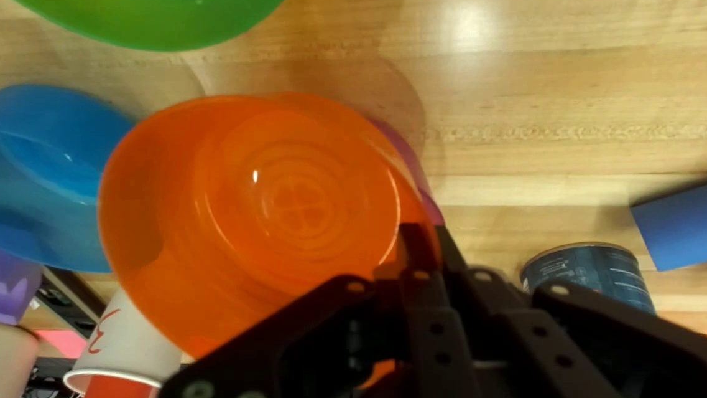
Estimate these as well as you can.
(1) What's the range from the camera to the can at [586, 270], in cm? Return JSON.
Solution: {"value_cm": 28.7}
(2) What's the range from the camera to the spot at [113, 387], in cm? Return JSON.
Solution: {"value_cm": 30.6}
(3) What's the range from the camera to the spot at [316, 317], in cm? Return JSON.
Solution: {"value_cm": 10.4}
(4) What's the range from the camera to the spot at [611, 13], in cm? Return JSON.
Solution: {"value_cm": 18.2}
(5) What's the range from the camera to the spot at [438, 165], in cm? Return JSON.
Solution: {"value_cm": 25.3}
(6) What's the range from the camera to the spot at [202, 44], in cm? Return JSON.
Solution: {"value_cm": 14.9}
